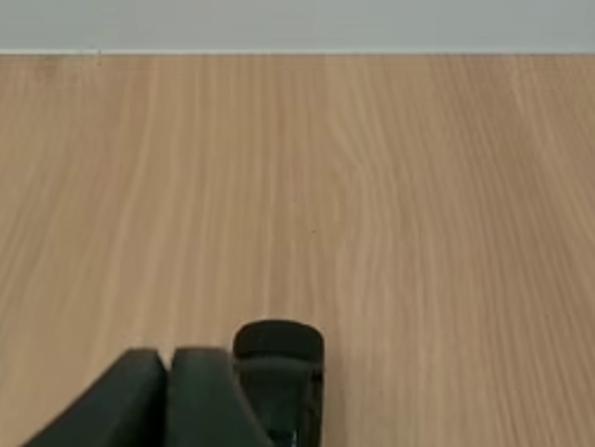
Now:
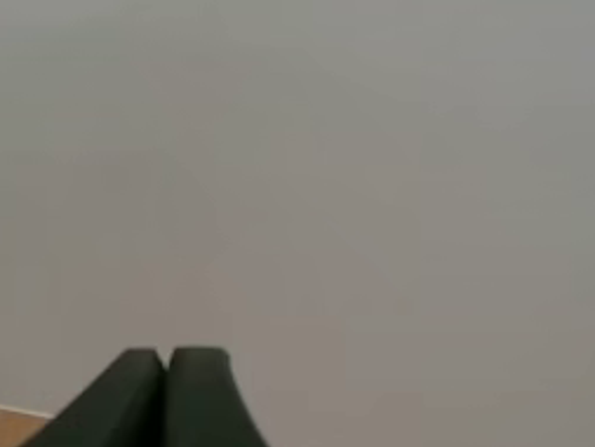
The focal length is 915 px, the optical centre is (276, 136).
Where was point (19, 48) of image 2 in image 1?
out of view
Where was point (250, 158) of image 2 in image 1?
out of view
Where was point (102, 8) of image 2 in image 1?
out of view
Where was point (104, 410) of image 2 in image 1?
on the gripper
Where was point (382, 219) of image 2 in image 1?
out of view
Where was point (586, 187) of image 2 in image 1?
out of view
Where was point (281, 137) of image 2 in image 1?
out of view
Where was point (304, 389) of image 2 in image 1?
out of view
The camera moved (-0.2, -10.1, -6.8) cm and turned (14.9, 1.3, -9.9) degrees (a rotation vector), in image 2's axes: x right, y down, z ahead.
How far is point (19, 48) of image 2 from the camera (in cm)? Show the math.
Match in image 1: out of view, so can't triangulate
Depth by eye ≈ 42.3 cm
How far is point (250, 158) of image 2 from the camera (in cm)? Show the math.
Match in image 1: out of view, so can't triangulate
Depth by eye ≈ 43.6 cm
